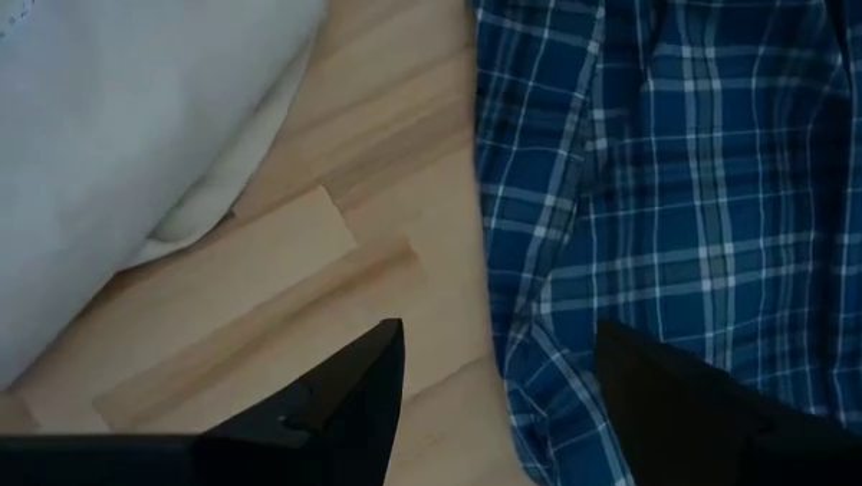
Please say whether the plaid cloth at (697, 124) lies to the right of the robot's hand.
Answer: yes
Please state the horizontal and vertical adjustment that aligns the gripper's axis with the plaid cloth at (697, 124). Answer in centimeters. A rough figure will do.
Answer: right: 11, then up: 4
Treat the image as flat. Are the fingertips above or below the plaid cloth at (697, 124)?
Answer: below
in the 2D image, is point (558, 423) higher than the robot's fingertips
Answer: no
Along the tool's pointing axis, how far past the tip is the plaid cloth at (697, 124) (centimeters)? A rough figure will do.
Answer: 15
